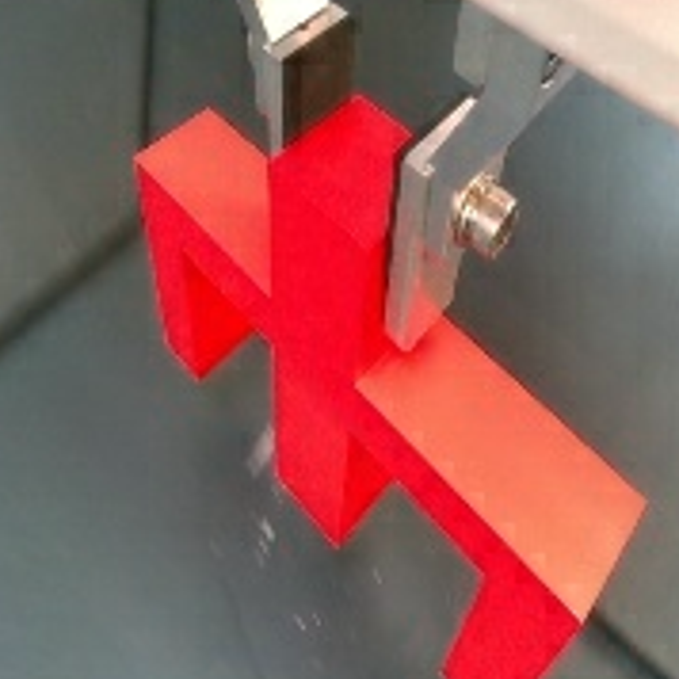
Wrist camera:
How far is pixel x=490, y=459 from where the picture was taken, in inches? 5.5 in.
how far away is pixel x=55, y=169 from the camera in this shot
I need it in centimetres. 28.3 cm.
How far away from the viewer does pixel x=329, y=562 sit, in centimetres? 22.6 cm.
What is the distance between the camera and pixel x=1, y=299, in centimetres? 26.7 cm.
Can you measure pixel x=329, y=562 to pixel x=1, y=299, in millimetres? 174 mm.
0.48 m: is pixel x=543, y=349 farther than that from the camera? No.
